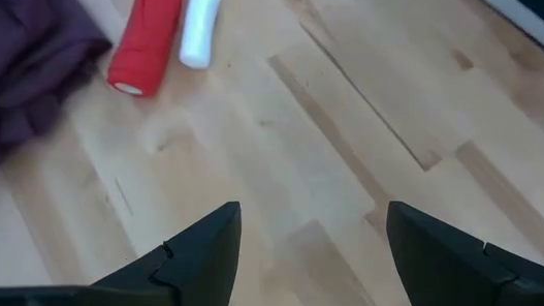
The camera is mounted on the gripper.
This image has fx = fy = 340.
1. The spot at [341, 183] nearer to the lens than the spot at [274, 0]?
Yes
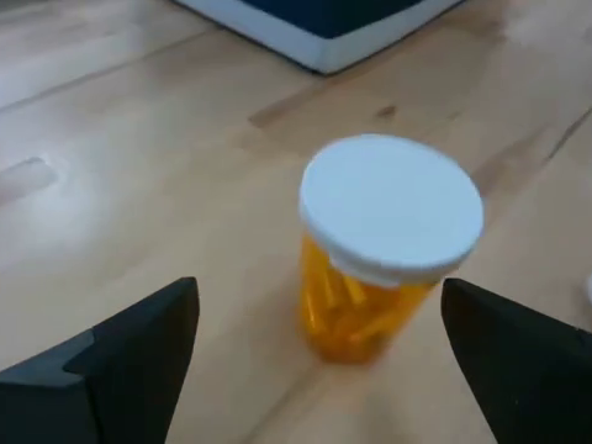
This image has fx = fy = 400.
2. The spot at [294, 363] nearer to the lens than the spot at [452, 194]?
No
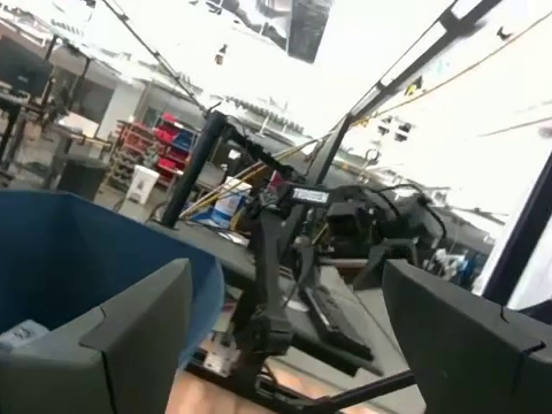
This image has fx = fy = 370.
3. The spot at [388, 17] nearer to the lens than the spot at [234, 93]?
Yes
